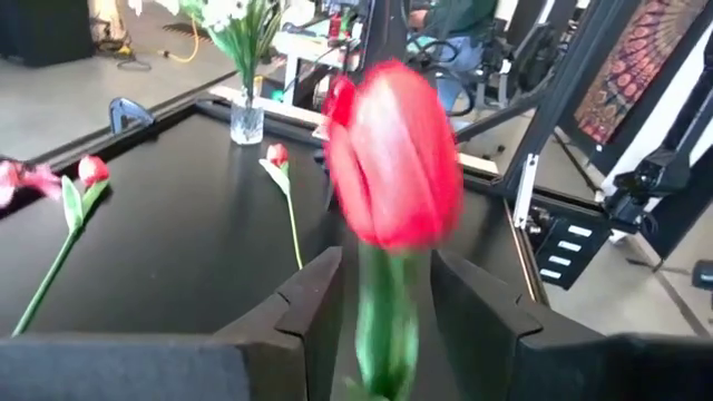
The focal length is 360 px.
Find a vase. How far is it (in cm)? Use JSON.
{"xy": [246, 115], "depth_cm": 70.3}
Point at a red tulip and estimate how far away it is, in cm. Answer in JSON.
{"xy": [93, 167], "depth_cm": 52.1}
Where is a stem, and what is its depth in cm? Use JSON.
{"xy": [38, 296], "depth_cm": 37.0}
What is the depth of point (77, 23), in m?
3.038
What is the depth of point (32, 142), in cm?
204.2
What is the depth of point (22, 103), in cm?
236.4
